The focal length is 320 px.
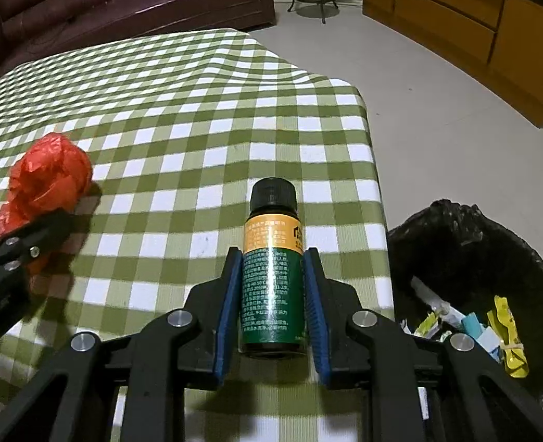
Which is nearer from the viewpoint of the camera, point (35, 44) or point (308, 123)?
point (308, 123)

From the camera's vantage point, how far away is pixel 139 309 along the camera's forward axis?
5.39 inches

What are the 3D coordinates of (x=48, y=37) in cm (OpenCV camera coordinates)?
(-126.6, -96.8, 125.1)

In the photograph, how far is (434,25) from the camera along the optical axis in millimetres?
1231

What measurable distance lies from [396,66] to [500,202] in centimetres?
82.0

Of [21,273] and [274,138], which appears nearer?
[21,273]

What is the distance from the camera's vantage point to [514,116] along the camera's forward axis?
1.024 metres

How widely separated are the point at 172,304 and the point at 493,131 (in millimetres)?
1291

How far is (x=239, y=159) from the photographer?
17.6 cm

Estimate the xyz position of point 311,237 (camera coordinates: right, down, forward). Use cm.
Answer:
(1.8, 0.8, 14.5)

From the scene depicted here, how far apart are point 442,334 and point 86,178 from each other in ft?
1.122

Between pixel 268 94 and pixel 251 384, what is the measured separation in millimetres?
190

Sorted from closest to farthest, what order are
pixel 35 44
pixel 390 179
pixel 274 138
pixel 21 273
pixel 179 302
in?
pixel 21 273 < pixel 179 302 < pixel 274 138 < pixel 390 179 < pixel 35 44

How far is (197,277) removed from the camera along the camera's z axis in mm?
142

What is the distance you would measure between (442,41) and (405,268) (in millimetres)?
1510

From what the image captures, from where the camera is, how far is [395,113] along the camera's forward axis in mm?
1094

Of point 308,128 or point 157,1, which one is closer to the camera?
point 308,128

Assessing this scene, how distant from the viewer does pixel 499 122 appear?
1014mm

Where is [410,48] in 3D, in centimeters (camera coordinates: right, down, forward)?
(73.0, -87.6, 138.1)

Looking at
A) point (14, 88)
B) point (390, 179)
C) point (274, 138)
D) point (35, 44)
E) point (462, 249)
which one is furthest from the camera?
point (35, 44)

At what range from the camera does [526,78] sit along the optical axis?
90.8cm

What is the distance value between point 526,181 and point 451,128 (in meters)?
0.350

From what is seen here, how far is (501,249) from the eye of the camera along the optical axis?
24.7 cm
